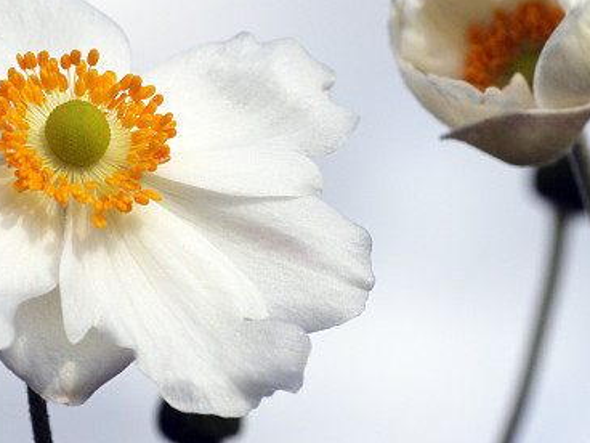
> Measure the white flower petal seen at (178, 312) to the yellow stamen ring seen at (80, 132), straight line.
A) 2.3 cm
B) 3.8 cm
A) 2.3 cm
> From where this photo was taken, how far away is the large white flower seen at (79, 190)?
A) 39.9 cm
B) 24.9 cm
B) 24.9 cm
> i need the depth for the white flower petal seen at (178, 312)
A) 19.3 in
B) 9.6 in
B) 9.6 in
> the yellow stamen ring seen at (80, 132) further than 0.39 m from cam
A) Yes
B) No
B) No
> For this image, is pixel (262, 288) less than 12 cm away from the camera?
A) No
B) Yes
A) No
